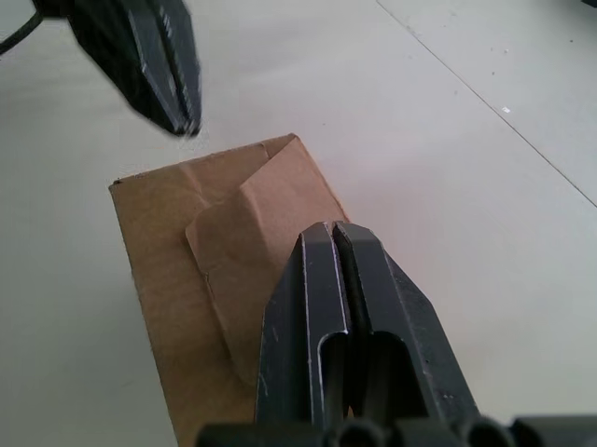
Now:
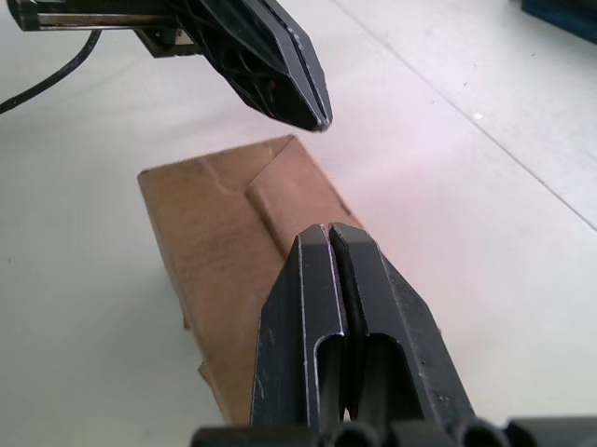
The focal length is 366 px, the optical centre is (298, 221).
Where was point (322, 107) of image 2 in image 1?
moved
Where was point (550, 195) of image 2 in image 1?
[583, 201]
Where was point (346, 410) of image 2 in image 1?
on the gripper
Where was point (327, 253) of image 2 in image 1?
on the gripper
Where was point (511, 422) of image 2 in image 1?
on the gripper
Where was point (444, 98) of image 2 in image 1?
[468, 88]
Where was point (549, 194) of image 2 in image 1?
[582, 200]
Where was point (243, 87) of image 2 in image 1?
moved
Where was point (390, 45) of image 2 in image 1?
[412, 27]
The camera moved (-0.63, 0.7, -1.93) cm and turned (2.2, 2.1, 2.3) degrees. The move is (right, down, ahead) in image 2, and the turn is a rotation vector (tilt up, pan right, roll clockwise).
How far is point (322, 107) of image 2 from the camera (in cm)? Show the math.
In image 1: it moved, so can't triangulate
Estimated depth ≈ 12.2 cm
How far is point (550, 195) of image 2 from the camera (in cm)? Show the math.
In image 1: (583, 201)
Lens distortion: small
Without the rotation = (583, 201) rotated by (-2.2, -2.1, -2.3) degrees = (561, 205)
Disparity in x = 561 − 550 = 11 px
Pixels from centre = 561 − 298 = 263 px
Depth = (focal length × move right − pixels from centre × move ahead) ÷ disparity = (366 × (-0.63) − 263 × (-1.93)) ÷ 11 = (-230.58 − (-507.59)) ÷ 11 = 277.01 ÷ 11 = 25.2 cm
